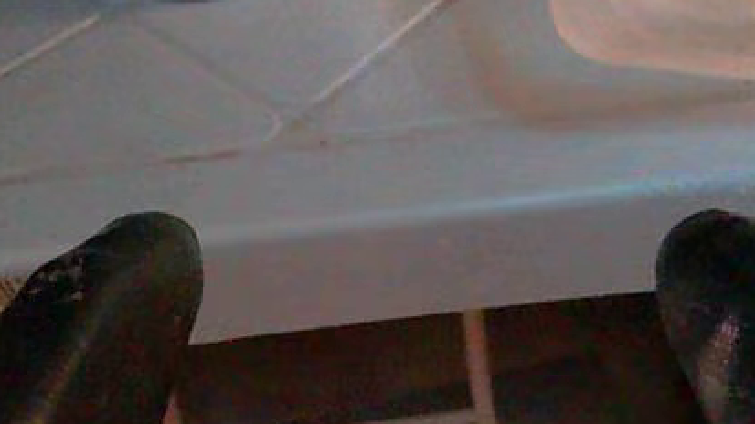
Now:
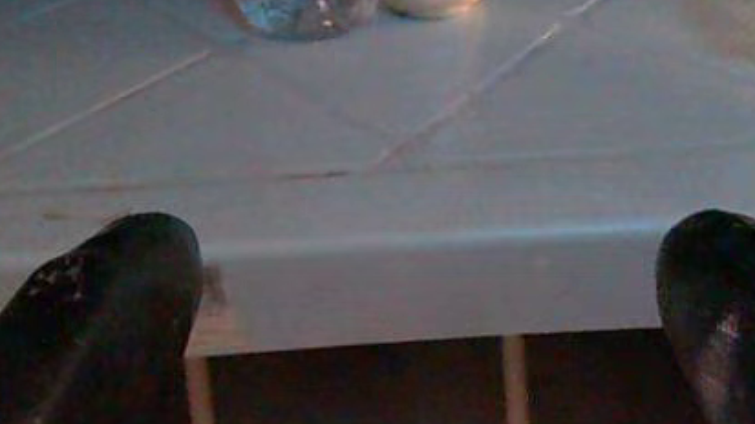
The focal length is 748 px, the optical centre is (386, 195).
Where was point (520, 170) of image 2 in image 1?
[423, 141]
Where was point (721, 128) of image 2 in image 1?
[639, 81]
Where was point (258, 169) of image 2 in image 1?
[140, 154]
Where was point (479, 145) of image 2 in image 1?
[381, 113]
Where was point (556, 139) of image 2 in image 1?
[464, 102]
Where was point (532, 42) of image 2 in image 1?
out of view
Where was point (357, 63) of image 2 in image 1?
[255, 23]
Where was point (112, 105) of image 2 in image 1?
out of view
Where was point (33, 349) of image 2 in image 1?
on the gripper
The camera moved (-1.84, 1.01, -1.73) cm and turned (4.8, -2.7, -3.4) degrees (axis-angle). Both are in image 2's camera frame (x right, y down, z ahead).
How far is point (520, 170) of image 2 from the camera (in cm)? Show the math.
Match in image 1: (423, 141)
Lens distortion: small
Without the rotation = (423, 141) rotated by (-4.8, 2.7, 3.4) degrees = (460, 207)
Parallax in x = 460 - 520 = -60 px
Pixels from centre = 460 - 386 = 74 px
Depth = (focal length × move right - pixels from centre × move ahead) / parallax = (748 × (-1.84) - 74 × (-1.73)) / (-60) = (-1376.32 - (-128.02)) / (-60) = -1248.3 / (-60) = 20.8 cm
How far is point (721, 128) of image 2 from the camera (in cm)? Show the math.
Match in image 1: (639, 81)
Lens distortion: small
Without the rotation = (639, 81) rotated by (-4.8, 2.7, 3.4) degrees = (681, 159)
Parallax in x = 681 - 721 = -40 px
Pixels from centre = 681 - 386 = 295 px
Depth = (focal length × move right - pixels from centre × move ahead) / parallax = (748 × (-1.84) - 295 × (-1.73)) / (-40) = (-1376.32 - (-510.35)) / (-40) = -865.97 / (-40) = 21.6 cm
